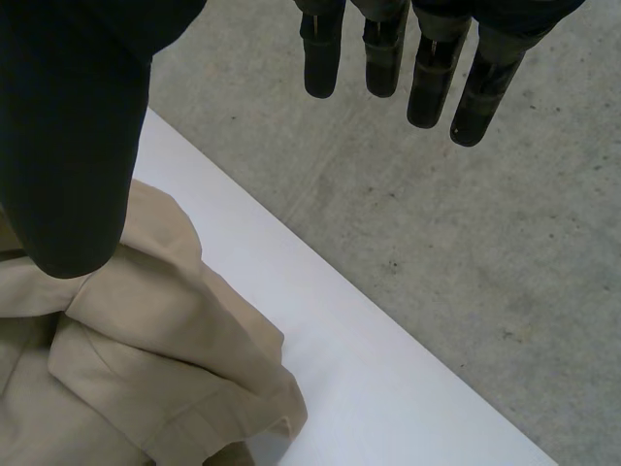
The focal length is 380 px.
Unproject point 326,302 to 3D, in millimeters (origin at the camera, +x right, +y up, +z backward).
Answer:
(31, -114, -605)

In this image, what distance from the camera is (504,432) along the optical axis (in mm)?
577

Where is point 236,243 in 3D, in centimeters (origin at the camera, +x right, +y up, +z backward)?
(-11.2, -2.1, -60.8)

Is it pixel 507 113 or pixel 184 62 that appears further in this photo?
pixel 184 62

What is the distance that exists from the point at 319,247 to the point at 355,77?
0.304 meters

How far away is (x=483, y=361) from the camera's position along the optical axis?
0.611 metres

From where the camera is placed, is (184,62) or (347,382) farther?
(184,62)

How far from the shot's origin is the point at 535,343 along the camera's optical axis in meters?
0.578

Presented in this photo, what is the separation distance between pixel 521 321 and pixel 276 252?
15.70 inches

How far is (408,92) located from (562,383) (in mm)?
506

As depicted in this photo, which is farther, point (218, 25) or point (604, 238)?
point (218, 25)

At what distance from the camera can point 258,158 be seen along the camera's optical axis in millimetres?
747

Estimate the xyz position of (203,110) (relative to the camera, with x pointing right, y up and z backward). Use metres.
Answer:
(-0.215, 0.247, -0.789)

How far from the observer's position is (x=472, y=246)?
601 millimetres

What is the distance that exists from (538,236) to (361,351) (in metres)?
0.312

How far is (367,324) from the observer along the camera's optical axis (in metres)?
0.619

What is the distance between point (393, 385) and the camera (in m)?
0.541

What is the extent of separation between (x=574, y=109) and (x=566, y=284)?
25.0cm

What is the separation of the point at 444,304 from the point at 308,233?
269mm

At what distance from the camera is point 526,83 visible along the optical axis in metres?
0.549

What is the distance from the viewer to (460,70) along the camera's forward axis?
0.581 metres
